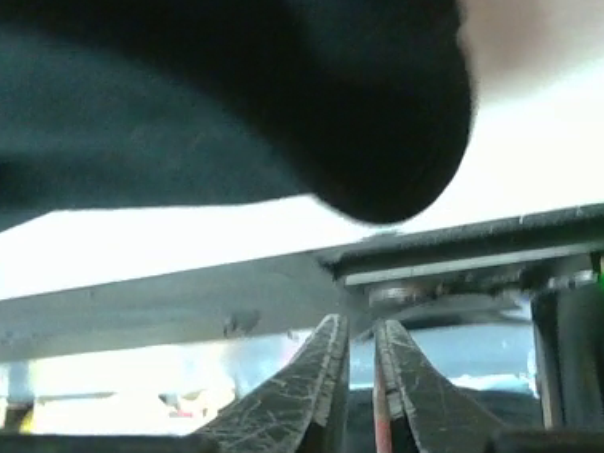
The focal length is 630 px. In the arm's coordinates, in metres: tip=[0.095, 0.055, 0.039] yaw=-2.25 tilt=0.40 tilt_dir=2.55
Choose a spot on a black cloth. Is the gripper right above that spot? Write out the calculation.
Black cloth: pixel (93, 37)
Going straight down, the gripper lands at: (355, 190)
Error right in the image ≈ -0.033 m
Error up in the image ≈ 0.077 m
Image right, in the arm's axes = (cos(yaw), sin(yaw)) = (cos(-2.25), sin(-2.25)) = (-0.628, -0.778)
Image up, in the arm's axes = (-sin(yaw), cos(yaw)) = (0.778, -0.628)
Move = error right · image right + error up · image up = -0.033 · (-0.628, -0.778) + 0.077 · (0.778, -0.628) = (0.081, -0.023) m
Goal = tip + move = (0.095, 0.055) + (0.081, -0.023) = (0.176, 0.032) m
Distance to move = √(0.081² + (-0.023)²) = 0.084 m
Lined up (within 0.02 m)? 0.084 ≥ 0.02, so no
